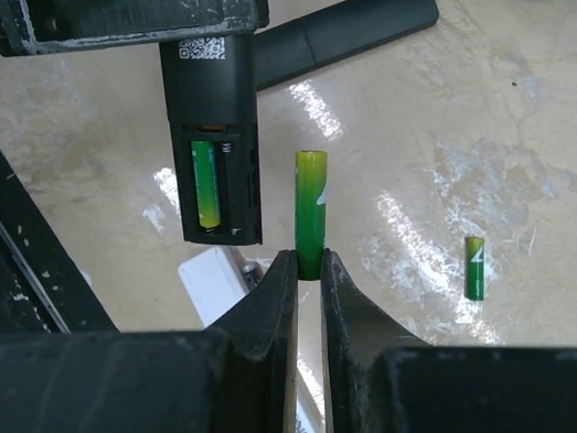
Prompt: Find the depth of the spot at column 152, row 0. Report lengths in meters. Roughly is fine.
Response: 0.16 meters from the camera.

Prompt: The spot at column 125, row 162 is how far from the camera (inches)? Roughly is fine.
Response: It's roughly 13 inches from the lens.

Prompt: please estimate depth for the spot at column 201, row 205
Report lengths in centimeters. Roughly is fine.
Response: The depth is 20 centimeters.

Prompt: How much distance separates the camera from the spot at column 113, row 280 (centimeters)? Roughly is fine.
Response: The camera is 33 centimeters from the spot at column 113, row 280.

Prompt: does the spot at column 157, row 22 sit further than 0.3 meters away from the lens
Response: No

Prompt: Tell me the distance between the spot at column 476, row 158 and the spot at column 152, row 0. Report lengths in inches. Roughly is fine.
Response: I'd say 9 inches.

